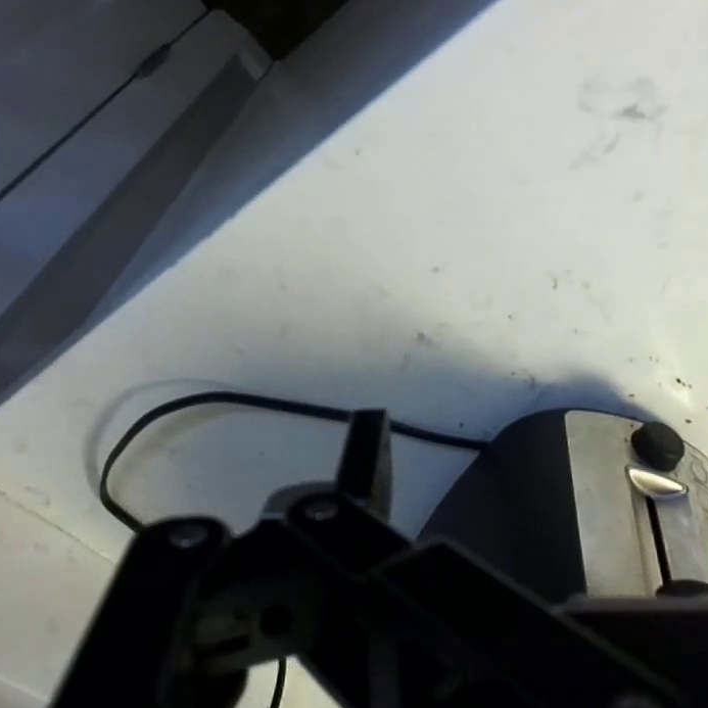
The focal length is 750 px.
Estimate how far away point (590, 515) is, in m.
0.369
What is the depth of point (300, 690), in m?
0.656
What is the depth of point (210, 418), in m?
0.470
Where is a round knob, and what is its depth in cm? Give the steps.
Position in the image: (654, 440)
Opposite edges: (636, 429), (679, 461)
Apparent size = √((679 - 636)² + (461 - 429)²) = 54 px
Real size ≈ 2.8 cm
Distance = focal length · real size / apparent size = 750 · 2.8 / 54 = 38.9 cm
